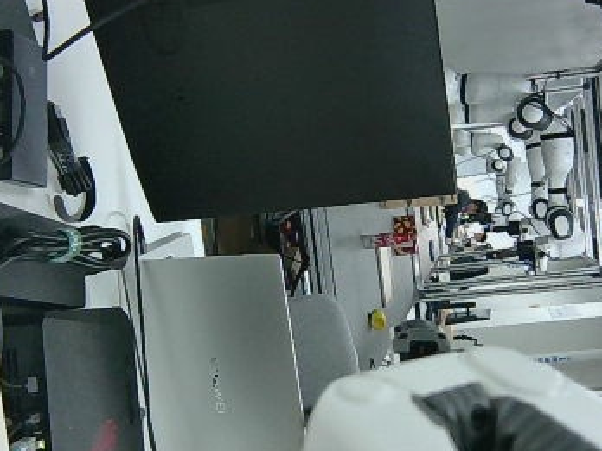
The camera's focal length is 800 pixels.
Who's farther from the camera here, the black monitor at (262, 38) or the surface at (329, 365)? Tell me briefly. It's the surface at (329, 365).
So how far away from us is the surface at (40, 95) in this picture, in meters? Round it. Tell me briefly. About 0.79 m.
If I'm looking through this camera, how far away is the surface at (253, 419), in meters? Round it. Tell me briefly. Roughly 0.93 m from the viewpoint.
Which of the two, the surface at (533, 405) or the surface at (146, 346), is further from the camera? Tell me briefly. The surface at (146, 346) is deeper.
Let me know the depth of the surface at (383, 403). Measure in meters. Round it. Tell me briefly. I'd estimate 0.10 m.
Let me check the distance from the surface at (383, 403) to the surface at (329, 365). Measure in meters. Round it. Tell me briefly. Somewhere around 1.38 m.
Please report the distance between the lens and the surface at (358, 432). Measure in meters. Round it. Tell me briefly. Somewhere near 0.09 m.
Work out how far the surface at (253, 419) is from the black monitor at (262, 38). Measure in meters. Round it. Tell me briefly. I'd say 0.44 m.
